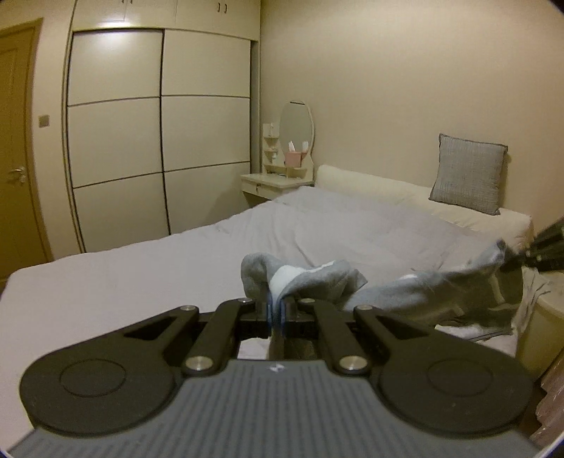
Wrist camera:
wardrobe doors position in the image: (155, 141)
the grey cushion depth estimate (m): 1.1
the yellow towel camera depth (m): Not found
